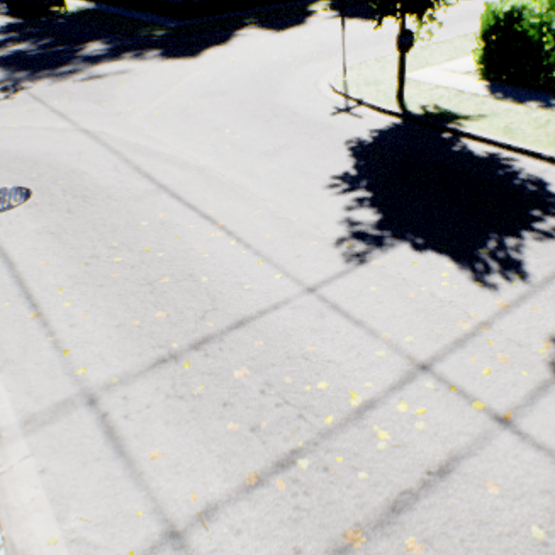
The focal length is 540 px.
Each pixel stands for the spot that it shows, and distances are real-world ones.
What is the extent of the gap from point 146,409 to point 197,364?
27.9 inches

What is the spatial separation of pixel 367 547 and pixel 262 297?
3211 millimetres

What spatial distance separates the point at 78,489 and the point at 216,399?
1348 millimetres

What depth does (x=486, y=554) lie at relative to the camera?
3830mm

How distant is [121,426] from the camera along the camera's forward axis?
5127 mm

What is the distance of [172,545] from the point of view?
13.6 feet

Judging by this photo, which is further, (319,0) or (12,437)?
(319,0)

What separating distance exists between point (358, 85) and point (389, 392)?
10.3 m

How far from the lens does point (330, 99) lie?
12.9 metres

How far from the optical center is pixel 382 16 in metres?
10.9

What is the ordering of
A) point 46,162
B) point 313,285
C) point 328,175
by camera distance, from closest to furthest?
1. point 313,285
2. point 328,175
3. point 46,162

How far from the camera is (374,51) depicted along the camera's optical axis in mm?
16883

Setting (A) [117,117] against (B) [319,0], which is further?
(B) [319,0]

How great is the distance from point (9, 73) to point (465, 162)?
1558cm

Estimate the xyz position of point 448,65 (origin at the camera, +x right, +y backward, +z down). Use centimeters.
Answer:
(475, -1441, -586)

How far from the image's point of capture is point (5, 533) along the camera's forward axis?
4379 millimetres

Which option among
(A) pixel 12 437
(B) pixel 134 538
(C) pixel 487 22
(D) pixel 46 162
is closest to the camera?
(B) pixel 134 538

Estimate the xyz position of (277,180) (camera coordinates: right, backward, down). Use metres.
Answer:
(0.03, -9.33, -1.69)

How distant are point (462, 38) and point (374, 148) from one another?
380 inches

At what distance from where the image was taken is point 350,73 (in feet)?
47.4

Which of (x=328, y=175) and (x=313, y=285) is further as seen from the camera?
(x=328, y=175)

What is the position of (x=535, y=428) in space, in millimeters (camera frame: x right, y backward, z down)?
(2240, -4629, 1298)

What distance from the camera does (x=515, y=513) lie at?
4.04 metres
